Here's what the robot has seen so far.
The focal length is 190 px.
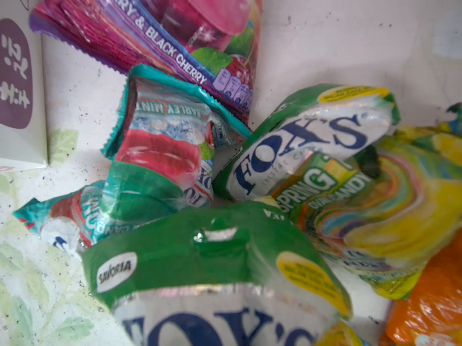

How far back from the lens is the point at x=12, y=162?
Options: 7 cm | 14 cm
14 cm

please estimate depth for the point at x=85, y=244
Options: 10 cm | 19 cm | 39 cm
10 cm

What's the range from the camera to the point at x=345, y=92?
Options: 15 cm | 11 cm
11 cm

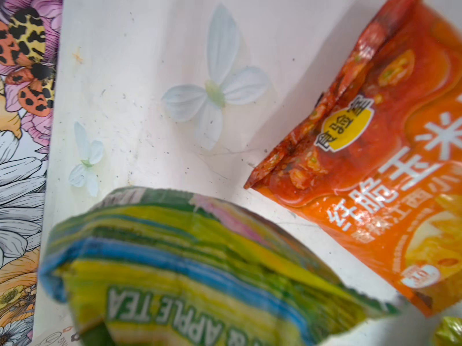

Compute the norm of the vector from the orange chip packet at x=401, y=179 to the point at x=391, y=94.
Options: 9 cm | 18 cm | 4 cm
4 cm

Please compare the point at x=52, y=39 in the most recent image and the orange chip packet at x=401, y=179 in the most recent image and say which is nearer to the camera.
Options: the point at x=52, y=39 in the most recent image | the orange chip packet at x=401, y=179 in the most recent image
the orange chip packet at x=401, y=179 in the most recent image

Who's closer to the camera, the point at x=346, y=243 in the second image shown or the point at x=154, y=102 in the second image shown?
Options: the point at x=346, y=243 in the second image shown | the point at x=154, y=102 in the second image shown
the point at x=346, y=243 in the second image shown

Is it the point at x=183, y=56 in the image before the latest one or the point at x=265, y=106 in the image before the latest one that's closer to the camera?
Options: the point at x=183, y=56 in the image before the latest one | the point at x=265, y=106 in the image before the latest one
the point at x=183, y=56 in the image before the latest one

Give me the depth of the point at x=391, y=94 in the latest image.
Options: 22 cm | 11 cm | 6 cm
11 cm

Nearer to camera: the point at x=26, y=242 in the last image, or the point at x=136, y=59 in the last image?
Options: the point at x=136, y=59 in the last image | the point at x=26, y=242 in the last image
the point at x=136, y=59 in the last image

